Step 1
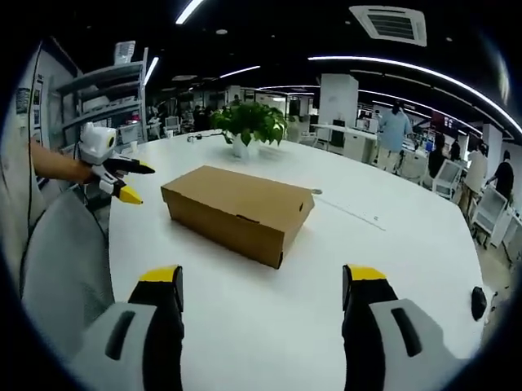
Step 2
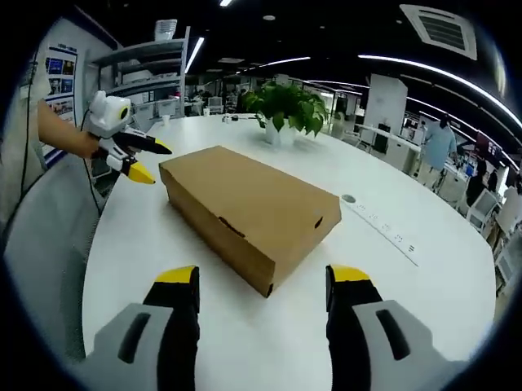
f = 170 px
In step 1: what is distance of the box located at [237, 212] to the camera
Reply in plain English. I'd estimate 26.7 cm.
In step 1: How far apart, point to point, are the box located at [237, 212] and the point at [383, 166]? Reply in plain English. Straight line: 278.2 cm.
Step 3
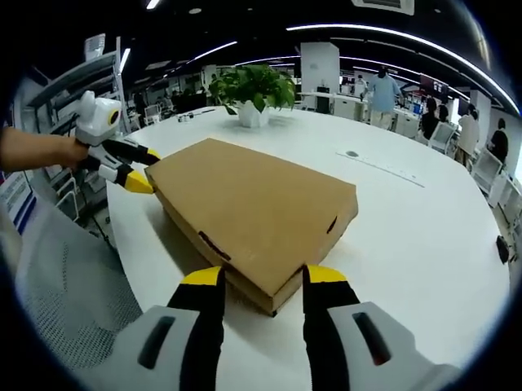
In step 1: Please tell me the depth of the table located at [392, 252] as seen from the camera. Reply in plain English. 28.9 cm or so.
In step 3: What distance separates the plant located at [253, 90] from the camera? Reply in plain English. It's about 57.4 cm away.
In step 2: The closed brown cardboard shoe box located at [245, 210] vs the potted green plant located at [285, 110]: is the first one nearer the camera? Yep.
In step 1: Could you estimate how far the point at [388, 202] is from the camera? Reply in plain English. Around 48.5 cm.
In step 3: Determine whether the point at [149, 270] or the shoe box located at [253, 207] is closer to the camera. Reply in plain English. The shoe box located at [253, 207] is closer.
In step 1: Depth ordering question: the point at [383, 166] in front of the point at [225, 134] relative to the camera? Nope.
